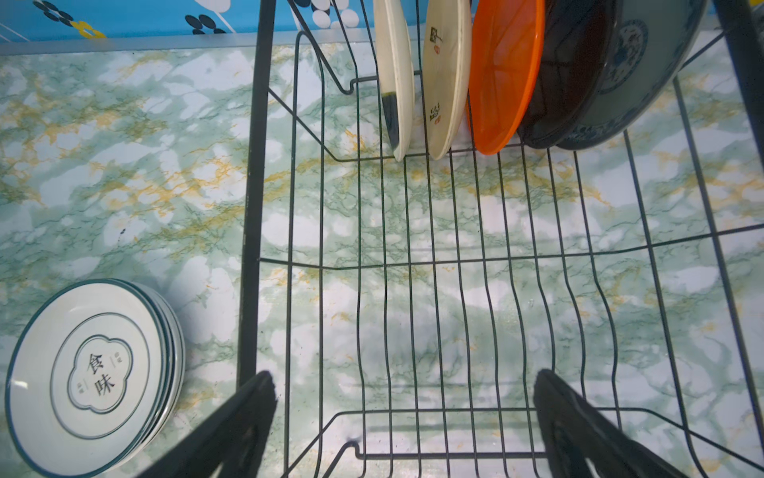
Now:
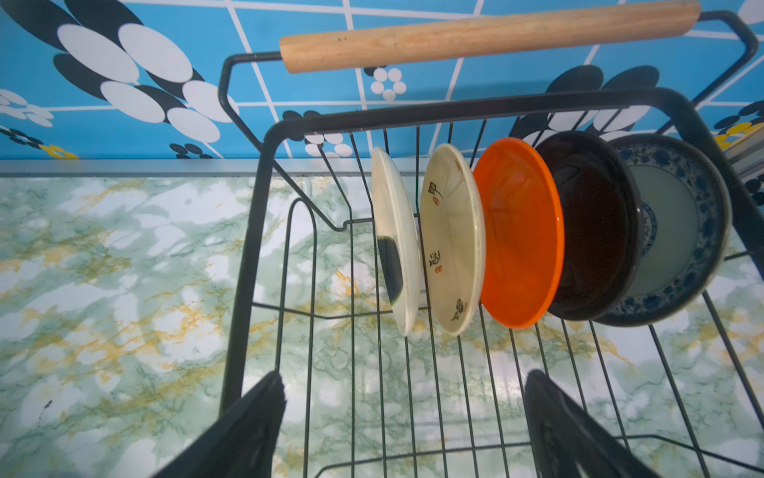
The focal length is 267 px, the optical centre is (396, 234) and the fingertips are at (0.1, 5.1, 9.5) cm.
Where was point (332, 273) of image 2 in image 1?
[341, 132]
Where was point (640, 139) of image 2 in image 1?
out of view
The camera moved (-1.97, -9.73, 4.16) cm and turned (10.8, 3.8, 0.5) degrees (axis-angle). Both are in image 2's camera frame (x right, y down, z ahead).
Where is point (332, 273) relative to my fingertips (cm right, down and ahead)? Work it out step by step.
Same point in image 1: (341, 132)
Lens distortion: small, but non-square pixels can throw off triangulation
Estimated depth ≈ 31.0 cm
Right of the camera ≈ -7.5 cm
Down from the camera ≈ 4.3 cm
Offset = (right, down, depth) - fingertips = (-7.5, 4.3, 31.0) - (0.1, 5.1, 9.5) = (-7.6, -0.8, 21.5) cm
Between the fingers? no
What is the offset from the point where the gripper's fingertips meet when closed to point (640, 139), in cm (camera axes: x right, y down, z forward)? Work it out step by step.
Same point in image 1: out of view, so can't triangulate
Estimated depth ≈ 21.3 cm
Right of the camera ≈ 19.4 cm
Down from the camera ≈ -7.1 cm
Offset = (right, down, depth) - fingertips = (19.4, -7.1, 21.3) - (0.1, 5.1, 9.5) = (19.3, -12.2, 11.8) cm
Between the fingers? no
